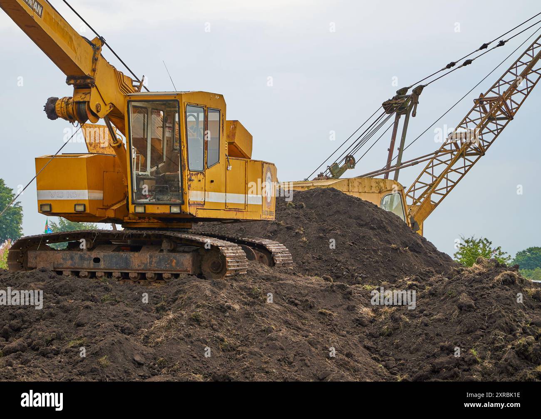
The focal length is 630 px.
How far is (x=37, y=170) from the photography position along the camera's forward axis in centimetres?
1095

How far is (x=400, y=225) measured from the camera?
19.9m

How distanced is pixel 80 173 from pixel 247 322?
4.14 metres

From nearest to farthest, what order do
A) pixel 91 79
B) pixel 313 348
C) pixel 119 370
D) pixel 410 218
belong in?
pixel 119 370
pixel 313 348
pixel 91 79
pixel 410 218

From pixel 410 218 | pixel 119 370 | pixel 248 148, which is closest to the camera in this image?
pixel 119 370

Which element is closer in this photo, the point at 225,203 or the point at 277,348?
the point at 277,348

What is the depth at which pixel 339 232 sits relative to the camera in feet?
59.4

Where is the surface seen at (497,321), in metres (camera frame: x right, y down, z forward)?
(3.27, 1.62, 9.16)

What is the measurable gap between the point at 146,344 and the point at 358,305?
4742mm

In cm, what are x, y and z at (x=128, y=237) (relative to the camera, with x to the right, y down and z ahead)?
(-245, 48, 1092)

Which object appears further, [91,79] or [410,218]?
[410,218]

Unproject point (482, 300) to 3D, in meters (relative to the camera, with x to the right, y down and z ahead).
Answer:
(3.33, 1.42, 9.93)

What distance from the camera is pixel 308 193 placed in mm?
20078

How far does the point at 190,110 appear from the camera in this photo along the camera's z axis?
10344 millimetres

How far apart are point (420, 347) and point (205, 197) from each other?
4.17 m

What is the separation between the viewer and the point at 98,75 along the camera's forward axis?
10352mm

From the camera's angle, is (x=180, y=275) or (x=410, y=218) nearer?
(x=180, y=275)

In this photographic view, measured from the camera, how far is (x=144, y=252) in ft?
35.0

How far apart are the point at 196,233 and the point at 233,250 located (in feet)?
5.36

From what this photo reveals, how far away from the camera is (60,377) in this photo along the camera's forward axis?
22.9 feet

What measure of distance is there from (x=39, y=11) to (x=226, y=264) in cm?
470

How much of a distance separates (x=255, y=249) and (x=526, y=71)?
18.2 m

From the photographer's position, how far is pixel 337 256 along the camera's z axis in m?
17.1
